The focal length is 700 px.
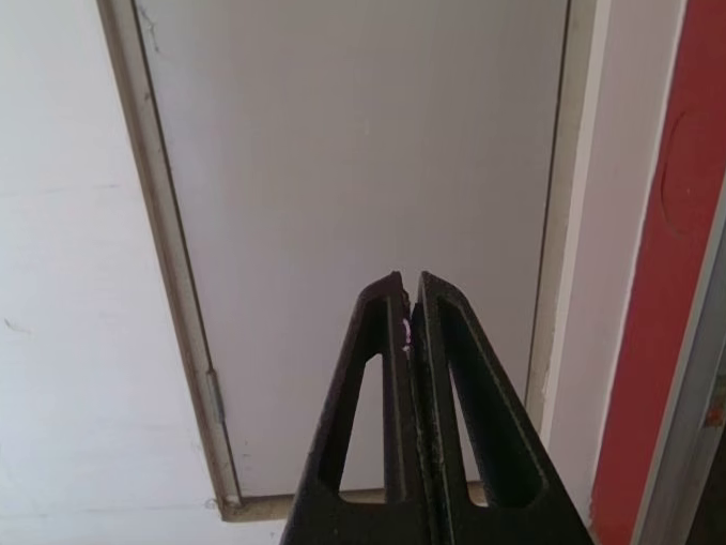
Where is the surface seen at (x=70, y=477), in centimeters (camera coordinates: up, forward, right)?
(-35.1, 115.3, -50.3)

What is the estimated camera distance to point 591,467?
3.814ft

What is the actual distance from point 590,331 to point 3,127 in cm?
83.6

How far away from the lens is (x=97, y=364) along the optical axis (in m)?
1.046

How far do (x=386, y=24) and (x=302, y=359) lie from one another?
1.663 feet

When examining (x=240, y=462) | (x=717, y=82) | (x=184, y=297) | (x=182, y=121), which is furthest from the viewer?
(x=240, y=462)

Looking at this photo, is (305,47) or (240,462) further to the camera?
(240,462)

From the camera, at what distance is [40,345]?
102.4cm

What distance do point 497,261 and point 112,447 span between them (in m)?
0.692

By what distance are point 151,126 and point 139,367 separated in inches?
14.76

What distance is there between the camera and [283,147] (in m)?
0.905

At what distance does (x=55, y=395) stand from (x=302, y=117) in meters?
0.591

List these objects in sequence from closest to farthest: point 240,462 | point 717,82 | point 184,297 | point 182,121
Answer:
point 717,82, point 182,121, point 184,297, point 240,462

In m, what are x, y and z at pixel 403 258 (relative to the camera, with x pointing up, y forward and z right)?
(0.018, 0.991, 0.057)

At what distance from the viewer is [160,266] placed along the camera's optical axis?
0.961m

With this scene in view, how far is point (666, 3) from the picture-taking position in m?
0.791

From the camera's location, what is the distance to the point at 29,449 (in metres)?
1.120

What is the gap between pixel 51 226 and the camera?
0.925 m

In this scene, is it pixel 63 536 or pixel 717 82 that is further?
pixel 63 536

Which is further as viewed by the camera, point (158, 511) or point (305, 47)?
point (158, 511)

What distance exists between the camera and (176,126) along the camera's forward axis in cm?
88.9

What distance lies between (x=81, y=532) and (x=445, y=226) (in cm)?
86.6

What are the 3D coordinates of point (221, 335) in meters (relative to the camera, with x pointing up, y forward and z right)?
(-0.098, 1.055, -0.216)
